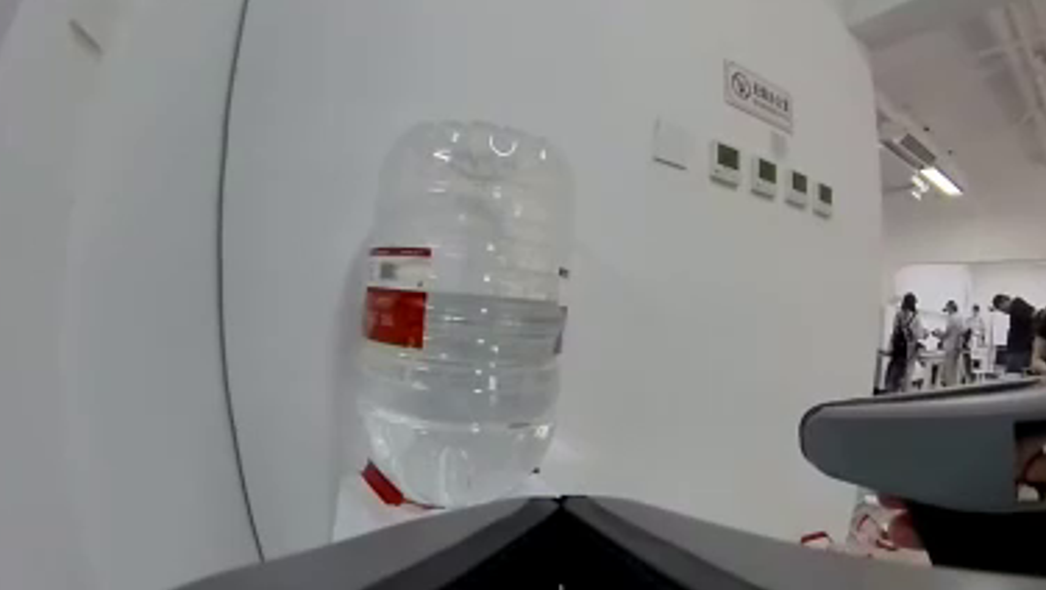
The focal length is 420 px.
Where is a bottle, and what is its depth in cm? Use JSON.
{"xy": [463, 310], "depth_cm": 42.3}
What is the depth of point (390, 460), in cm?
42.8
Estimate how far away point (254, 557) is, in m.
0.507
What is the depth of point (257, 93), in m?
0.521
